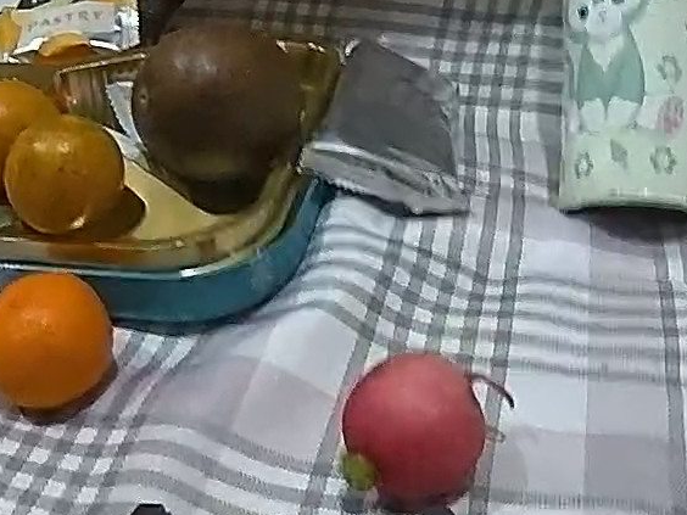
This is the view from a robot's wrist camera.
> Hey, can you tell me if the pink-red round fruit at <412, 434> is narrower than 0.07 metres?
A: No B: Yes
B
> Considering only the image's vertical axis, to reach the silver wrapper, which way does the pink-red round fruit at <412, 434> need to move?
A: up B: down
A
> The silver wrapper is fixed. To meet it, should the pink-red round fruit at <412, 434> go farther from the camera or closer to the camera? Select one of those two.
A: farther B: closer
A
